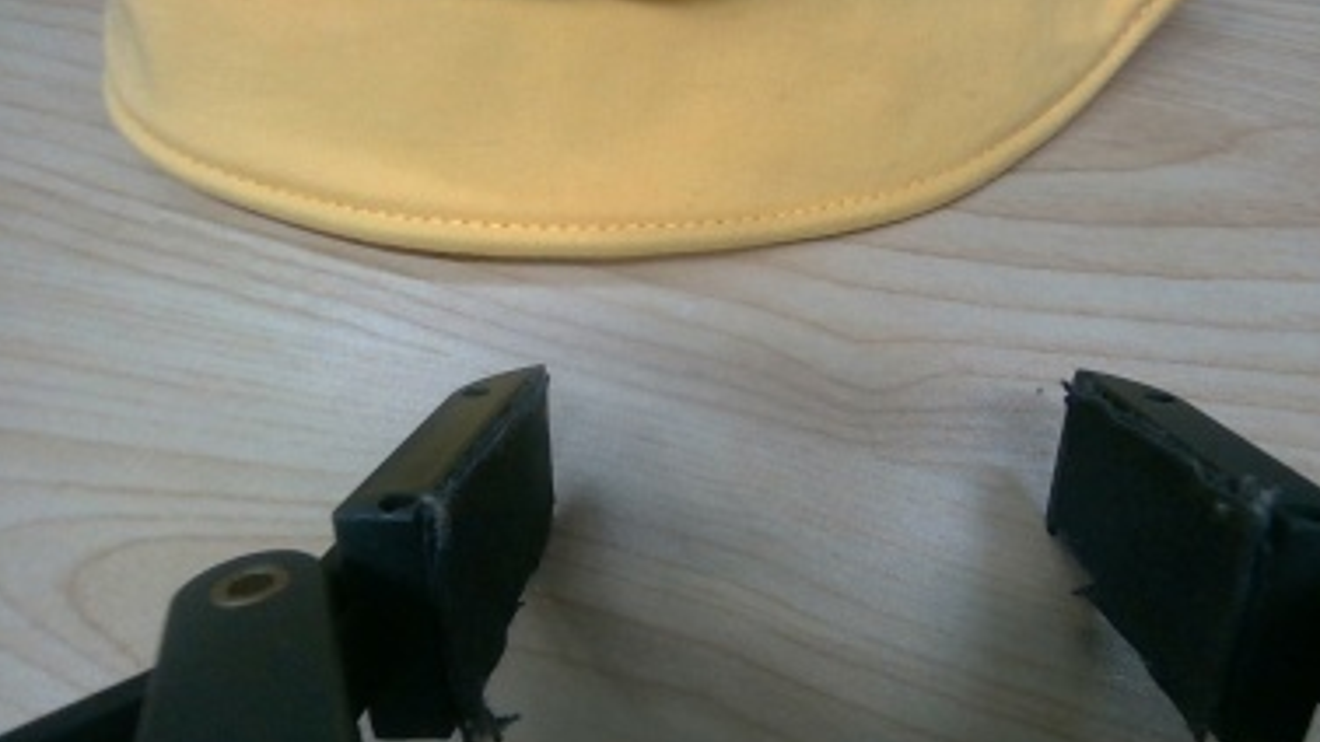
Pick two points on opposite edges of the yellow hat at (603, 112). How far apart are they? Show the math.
Actual span ≈ 17.3 cm
Opposite edges: (113, 112), (1076, 112)
Span in the image = 1076 - 113 = 963 px
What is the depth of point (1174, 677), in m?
0.07
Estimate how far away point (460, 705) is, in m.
0.07
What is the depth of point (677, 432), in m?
0.11
